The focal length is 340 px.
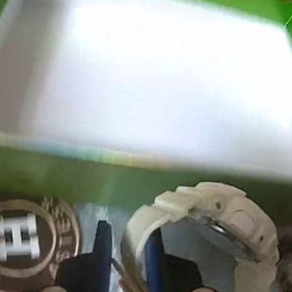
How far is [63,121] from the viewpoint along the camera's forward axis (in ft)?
0.81

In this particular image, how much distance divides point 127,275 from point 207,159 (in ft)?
0.52

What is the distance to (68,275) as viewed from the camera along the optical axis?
0.295ft

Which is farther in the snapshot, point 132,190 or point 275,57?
point 275,57

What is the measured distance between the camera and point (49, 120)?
0.24 m

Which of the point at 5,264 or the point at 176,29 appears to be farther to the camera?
the point at 176,29

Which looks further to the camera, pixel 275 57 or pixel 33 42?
pixel 275 57

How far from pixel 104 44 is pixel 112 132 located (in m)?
0.09

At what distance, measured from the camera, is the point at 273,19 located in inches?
12.49

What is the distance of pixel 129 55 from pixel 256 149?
0.14 metres

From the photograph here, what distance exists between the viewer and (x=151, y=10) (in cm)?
31.2

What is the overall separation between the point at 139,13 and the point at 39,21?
3.80 inches

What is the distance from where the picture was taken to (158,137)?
26.1cm

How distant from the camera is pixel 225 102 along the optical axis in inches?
11.66

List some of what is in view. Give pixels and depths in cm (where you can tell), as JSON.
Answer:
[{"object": "white watch", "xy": [204, 230]}, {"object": "gold medallion", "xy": [16, 241], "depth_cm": 19.3}]

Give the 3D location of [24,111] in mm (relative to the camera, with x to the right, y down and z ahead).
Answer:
(-90, -26, 242)

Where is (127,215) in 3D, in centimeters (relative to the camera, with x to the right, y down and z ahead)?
(-1.2, 4.6, 22.4)

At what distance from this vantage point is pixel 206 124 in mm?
278
